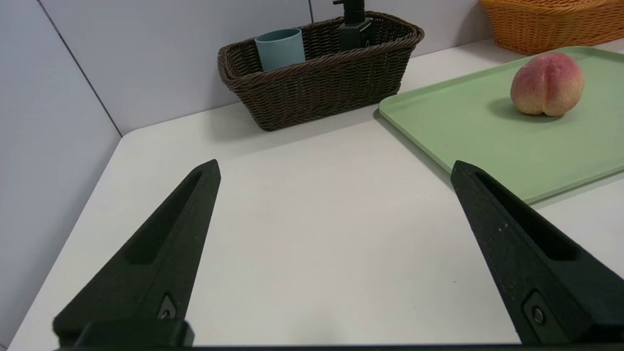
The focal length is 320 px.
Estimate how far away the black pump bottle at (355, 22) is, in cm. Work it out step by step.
Real size ≈ 4.8 cm
Edge pixels: (340, 25), (371, 20)
Apparent size = √((371 − 340)² + (25 − 20)²) = 31 px
Distance from the camera = focal length × real size ÷ apparent size = 320 × 4.8 ÷ 31 = 49.5 cm
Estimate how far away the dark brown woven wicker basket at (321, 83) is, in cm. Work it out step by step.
Real size ≈ 26.0 cm
Edge pixels: (232, 91), (415, 46)
Apparent size = √((415 − 232)² + (91 − 46)²) = 188 px
Distance from the camera = focal length × real size ÷ apparent size = 320 × 26.0 ÷ 188 = 44.3 cm
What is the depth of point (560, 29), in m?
0.50
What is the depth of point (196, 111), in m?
0.61
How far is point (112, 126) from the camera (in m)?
0.58
